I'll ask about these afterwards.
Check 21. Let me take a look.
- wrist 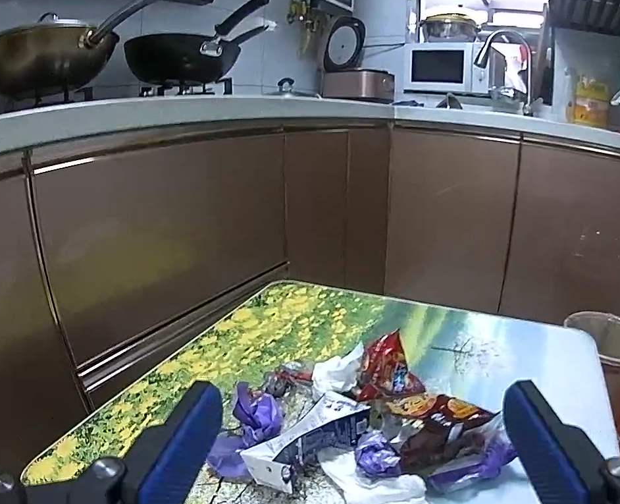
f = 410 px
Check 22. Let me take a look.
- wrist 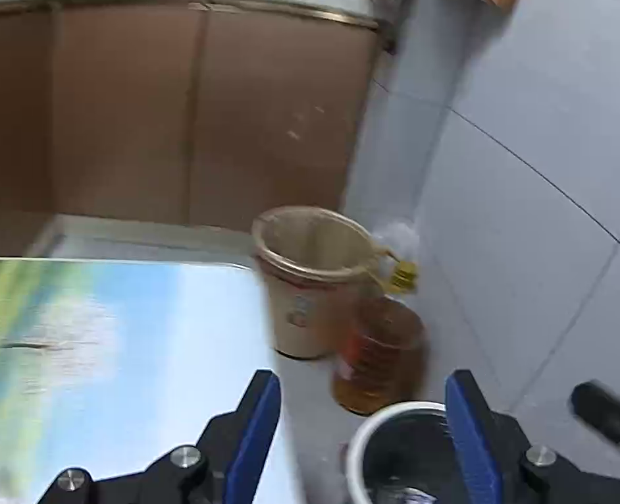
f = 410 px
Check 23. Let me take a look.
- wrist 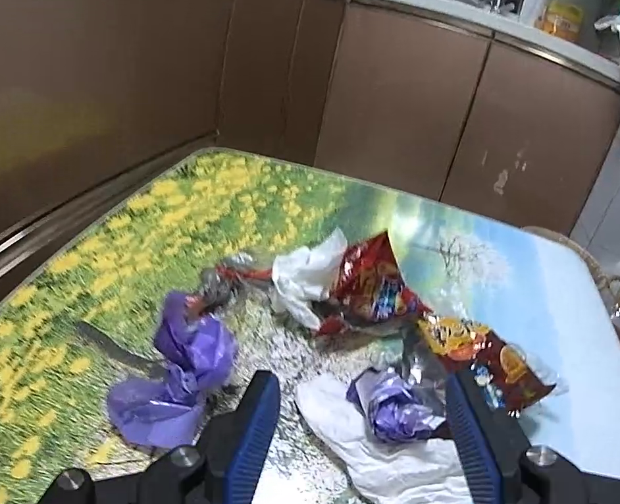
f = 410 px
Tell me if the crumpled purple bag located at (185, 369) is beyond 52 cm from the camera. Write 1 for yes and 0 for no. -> 0
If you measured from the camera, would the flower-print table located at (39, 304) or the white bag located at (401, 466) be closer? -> Going with the white bag.
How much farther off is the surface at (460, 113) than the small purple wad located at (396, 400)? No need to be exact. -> It's 88 cm farther away.
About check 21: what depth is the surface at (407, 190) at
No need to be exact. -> Its depth is about 137 cm.
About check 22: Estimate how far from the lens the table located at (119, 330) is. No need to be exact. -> About 33 cm from the camera.
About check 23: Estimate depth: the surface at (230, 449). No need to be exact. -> Maybe 8 cm.
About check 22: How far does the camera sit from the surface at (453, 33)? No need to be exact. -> Around 75 cm.
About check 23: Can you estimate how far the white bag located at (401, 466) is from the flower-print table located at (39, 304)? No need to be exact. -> Somewhere around 31 cm.
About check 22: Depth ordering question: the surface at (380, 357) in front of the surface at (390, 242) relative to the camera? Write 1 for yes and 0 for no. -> 1
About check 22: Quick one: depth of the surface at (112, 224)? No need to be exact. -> Roughly 115 cm from the viewpoint.
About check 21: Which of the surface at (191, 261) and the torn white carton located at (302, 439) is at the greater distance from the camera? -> I'd go with the surface at (191, 261).
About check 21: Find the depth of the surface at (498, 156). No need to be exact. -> Around 116 cm.
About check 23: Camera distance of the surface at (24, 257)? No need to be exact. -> Its depth is about 42 cm.
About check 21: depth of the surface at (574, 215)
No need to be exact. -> 107 cm from the camera.
